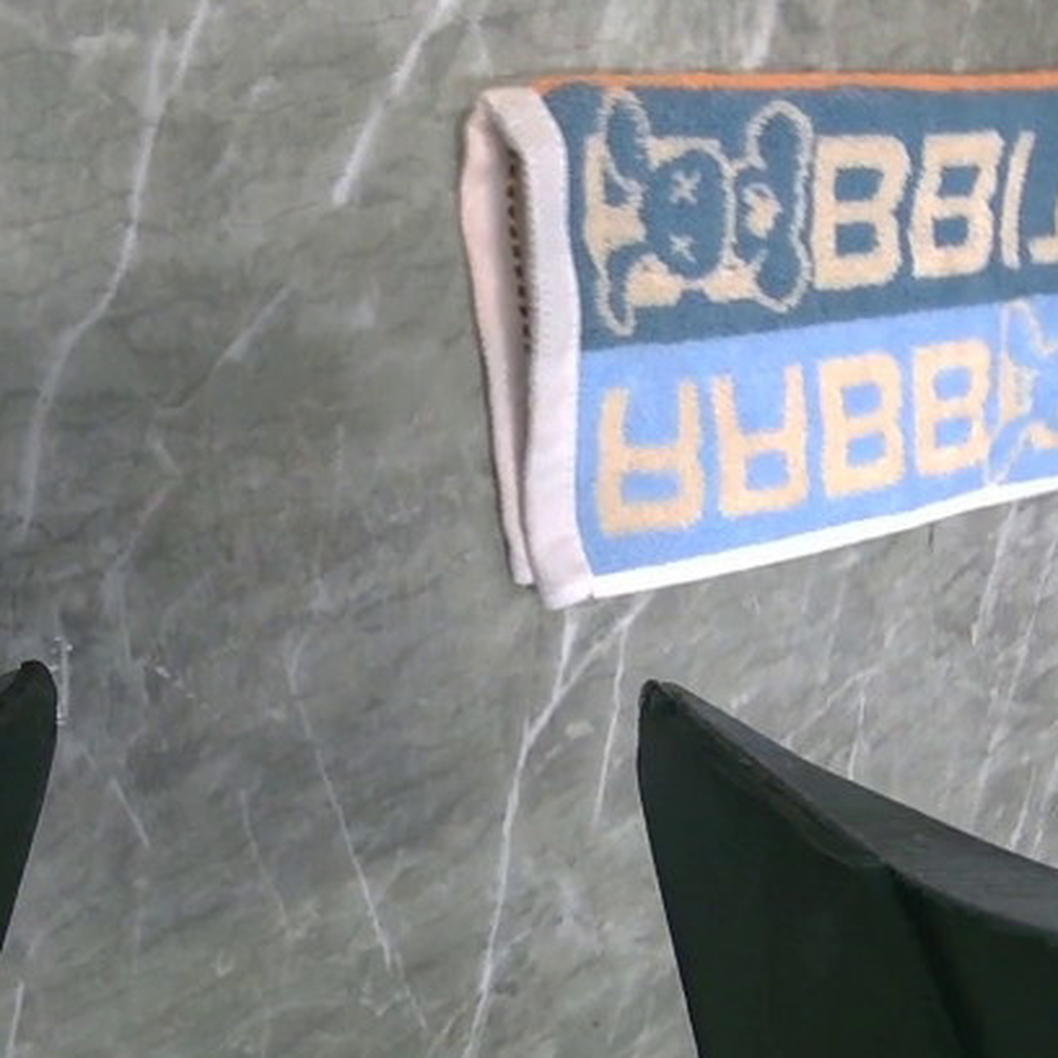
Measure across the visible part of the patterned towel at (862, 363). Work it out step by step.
Actual span ≈ 13.5 cm
Edges: (823, 74), (886, 533)
Apparent span = √((886 − 823)² + (533 − 74)²) = 463 px
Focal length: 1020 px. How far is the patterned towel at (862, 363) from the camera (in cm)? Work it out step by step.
Distance from the camera = focal length × actual span ÷ apparent span = 1020 × 13.5 ÷ 463 = 29.7 cm
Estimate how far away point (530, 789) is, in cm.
28.7
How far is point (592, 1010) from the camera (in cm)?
31.2
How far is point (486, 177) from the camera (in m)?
0.247
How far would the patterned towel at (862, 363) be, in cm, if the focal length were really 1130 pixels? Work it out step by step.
Distance from the camera = focal length × actual span ÷ apparent span = 1130 × 13.5 ÷ 463 = 32.9 cm
